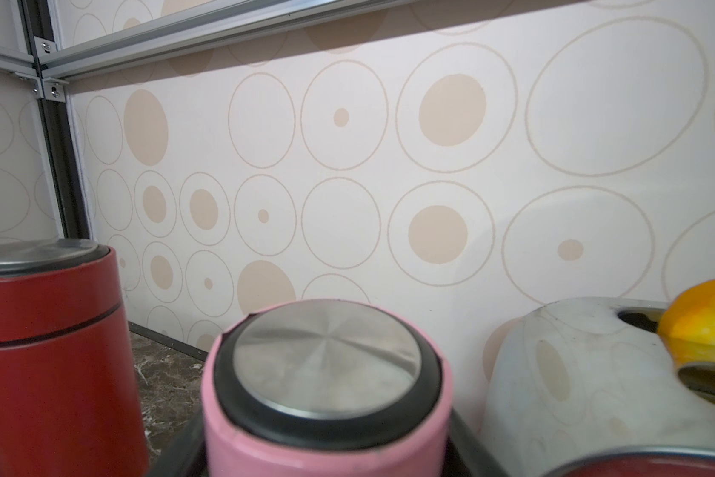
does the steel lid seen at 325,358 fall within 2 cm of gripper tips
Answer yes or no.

no

